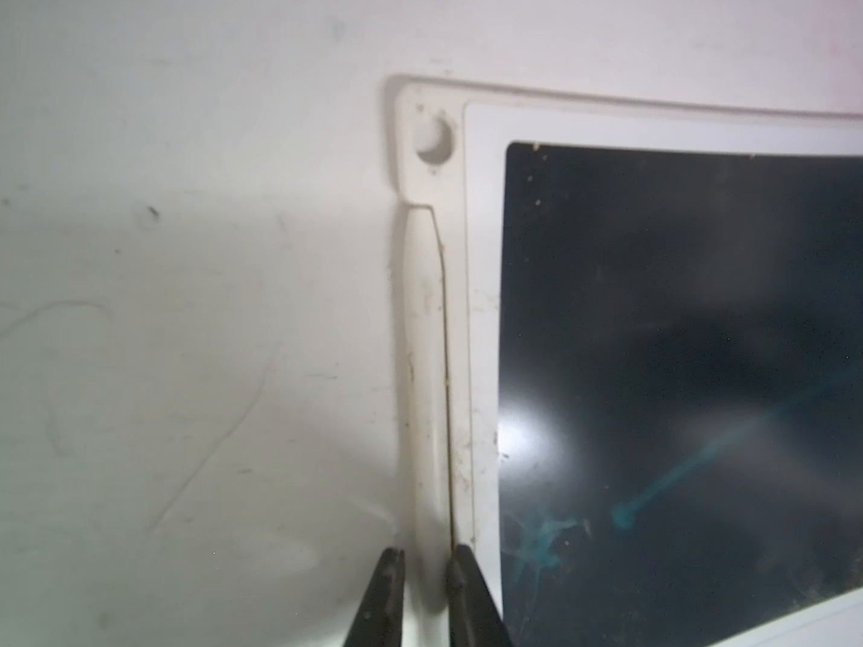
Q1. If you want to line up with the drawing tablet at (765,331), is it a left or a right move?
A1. Right.

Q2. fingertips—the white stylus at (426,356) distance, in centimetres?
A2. 4.7 centimetres.

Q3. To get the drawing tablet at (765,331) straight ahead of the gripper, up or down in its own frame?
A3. Up.

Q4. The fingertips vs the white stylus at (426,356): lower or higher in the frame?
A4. Lower.

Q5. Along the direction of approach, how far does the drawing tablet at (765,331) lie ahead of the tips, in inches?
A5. 1.5 inches.

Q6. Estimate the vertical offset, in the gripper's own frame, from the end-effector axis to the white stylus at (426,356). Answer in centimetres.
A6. Up: 4.5 centimetres.

